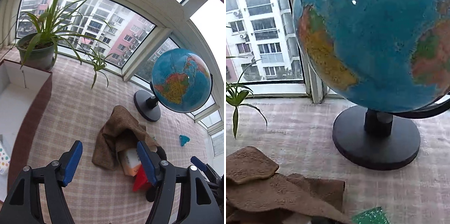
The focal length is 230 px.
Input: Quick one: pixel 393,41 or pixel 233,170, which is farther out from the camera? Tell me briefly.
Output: Pixel 233,170 is farther.
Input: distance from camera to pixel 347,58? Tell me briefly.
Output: 23.4 cm.
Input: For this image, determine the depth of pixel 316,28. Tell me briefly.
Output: Roughly 23.7 cm from the viewpoint.
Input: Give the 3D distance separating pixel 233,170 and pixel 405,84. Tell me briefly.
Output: The distance is about 21.6 cm.
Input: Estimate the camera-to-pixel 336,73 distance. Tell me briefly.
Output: The depth is 25.9 cm.
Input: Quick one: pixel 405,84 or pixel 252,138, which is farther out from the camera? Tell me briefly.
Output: Pixel 252,138, I'd say.
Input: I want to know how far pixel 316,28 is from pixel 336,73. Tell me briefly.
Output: 5.5 cm or so.
